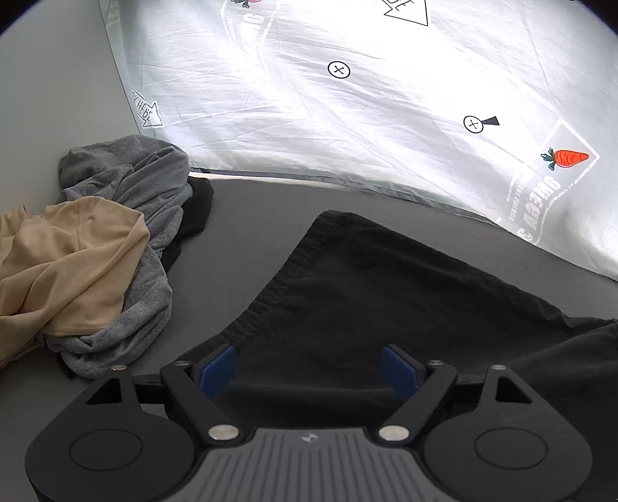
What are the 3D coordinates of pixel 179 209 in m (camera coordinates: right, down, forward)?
(-0.176, -0.098, 0.352)

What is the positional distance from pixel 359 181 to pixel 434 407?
41.5 cm

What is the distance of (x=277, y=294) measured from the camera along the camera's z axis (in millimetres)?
253

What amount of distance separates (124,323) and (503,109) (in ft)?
1.603

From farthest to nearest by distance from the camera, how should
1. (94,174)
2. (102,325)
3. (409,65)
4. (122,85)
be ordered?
(122,85), (94,174), (409,65), (102,325)

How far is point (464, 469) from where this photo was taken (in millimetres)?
43

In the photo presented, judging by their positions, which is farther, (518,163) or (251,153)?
(251,153)

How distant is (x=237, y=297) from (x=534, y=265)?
1.328 ft

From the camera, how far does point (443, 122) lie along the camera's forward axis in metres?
0.306

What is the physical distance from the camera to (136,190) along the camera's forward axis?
306 millimetres

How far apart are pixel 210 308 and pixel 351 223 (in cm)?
16.9

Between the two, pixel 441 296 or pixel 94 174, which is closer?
pixel 441 296

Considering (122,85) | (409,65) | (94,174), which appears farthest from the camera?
(122,85)

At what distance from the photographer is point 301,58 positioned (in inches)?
11.99

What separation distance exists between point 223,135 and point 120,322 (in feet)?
1.185

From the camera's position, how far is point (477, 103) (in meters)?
0.261

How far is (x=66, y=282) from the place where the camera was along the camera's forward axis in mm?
200

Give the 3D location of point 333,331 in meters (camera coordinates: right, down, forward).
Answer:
(0.020, 0.041, 0.229)

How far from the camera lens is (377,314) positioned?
238mm

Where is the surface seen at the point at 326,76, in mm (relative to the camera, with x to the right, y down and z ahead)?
(24, -277, 314)

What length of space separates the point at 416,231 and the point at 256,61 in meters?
0.346

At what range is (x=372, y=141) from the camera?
1.193 feet

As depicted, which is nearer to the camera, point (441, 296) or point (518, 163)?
point (441, 296)
